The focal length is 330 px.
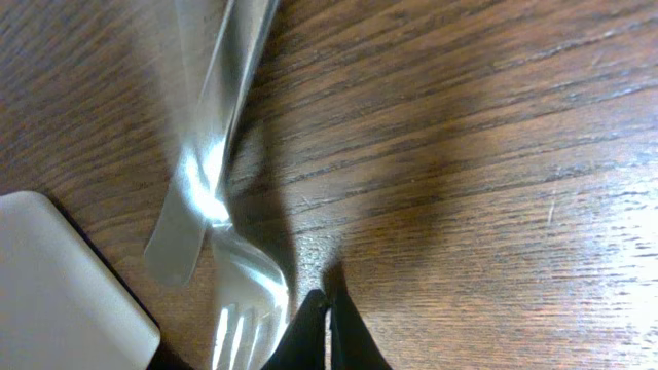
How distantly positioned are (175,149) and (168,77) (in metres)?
0.020

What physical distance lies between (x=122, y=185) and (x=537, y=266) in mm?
116

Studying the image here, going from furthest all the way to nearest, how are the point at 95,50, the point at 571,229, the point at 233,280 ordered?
the point at 233,280 → the point at 95,50 → the point at 571,229

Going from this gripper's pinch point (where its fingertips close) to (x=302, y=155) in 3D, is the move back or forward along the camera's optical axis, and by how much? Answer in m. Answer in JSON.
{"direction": "back", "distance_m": 0.018}

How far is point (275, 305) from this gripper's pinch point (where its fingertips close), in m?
0.021

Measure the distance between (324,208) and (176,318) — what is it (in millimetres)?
96

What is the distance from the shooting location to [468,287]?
0.255ft

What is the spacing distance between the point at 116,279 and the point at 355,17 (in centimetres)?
14.1

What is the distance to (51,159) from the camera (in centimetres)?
11.3

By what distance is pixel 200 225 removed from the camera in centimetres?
10.1

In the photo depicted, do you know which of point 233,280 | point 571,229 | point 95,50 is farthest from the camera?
point 233,280

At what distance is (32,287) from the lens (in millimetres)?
112

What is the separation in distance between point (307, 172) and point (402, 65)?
32mm

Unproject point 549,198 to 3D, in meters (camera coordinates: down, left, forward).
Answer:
(0.003, -0.042, 0.062)

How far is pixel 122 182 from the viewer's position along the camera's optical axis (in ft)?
0.345

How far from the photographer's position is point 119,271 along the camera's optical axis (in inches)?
5.31

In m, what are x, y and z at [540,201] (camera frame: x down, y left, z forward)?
(0.003, -0.041, 0.063)

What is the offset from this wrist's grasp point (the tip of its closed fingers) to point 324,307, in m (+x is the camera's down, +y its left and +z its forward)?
(-0.001, 0.000, -0.005)

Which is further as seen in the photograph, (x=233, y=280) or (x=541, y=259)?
(x=233, y=280)

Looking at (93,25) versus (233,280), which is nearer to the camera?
(93,25)

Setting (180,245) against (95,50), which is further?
(180,245)

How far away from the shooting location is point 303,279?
9.7cm

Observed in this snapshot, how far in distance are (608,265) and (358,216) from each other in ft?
0.164

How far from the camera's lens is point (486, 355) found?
86 millimetres

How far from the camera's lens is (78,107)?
96 mm

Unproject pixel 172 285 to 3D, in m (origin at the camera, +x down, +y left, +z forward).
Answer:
(0.038, 0.058, 0.125)

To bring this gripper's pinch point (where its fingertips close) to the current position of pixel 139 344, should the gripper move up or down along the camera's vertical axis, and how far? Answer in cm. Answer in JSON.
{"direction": "down", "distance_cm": 3.1}
